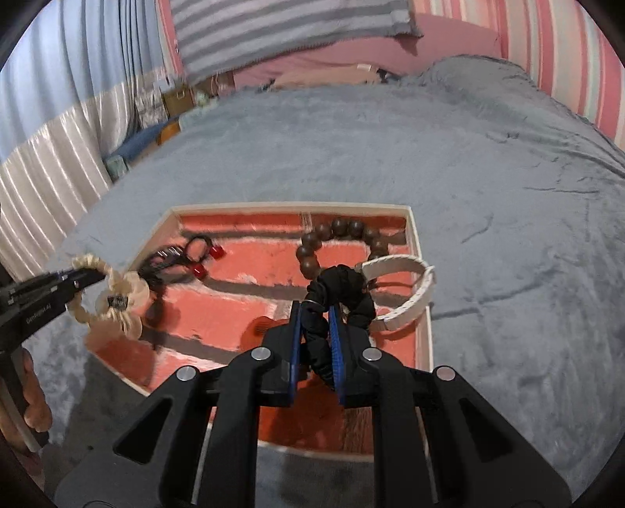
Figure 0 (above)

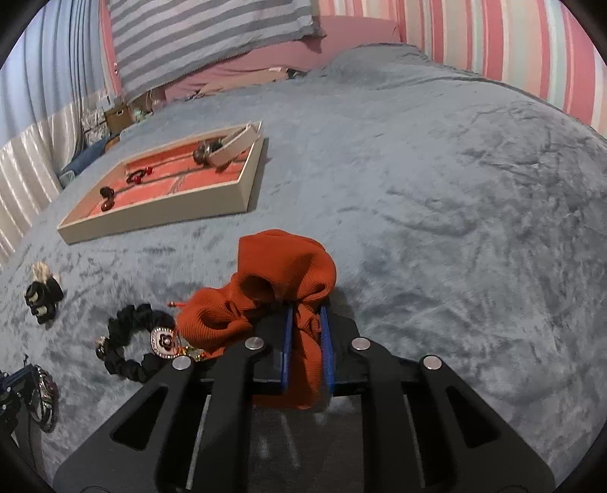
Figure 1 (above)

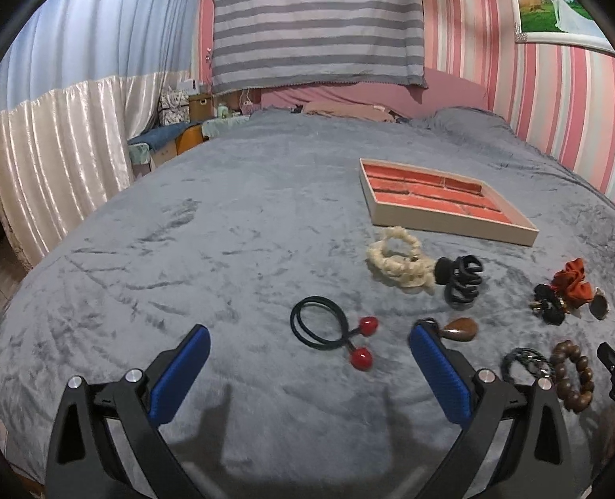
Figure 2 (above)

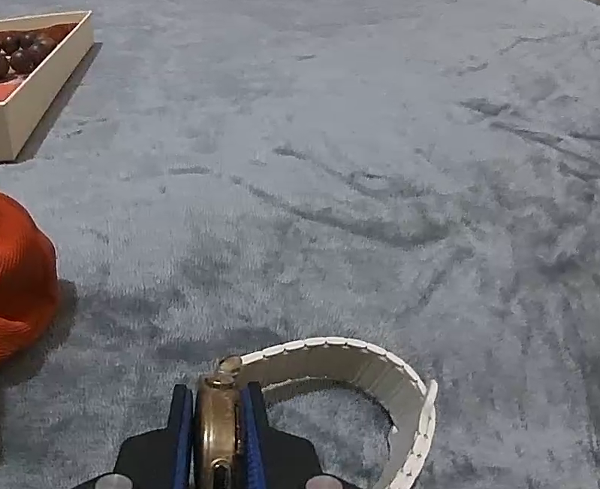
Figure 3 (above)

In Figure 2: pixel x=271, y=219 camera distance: 33.5 centimeters
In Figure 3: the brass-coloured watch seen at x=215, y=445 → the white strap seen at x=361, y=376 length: 6.8 centimeters
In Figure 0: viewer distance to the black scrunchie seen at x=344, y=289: 10.6 centimeters
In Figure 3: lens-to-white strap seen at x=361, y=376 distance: 14.7 centimeters
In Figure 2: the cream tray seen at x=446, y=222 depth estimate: 31.1 centimeters
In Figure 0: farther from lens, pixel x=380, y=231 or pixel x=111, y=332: pixel x=380, y=231
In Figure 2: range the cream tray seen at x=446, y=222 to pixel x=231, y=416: 34.5 centimeters
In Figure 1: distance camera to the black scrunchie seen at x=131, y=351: 12.6 centimeters
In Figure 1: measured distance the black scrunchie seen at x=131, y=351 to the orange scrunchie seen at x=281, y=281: 13.8 centimeters
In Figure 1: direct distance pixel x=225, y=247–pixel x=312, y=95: 73.8 centimeters
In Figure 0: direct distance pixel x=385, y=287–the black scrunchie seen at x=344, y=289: 12.8 centimeters
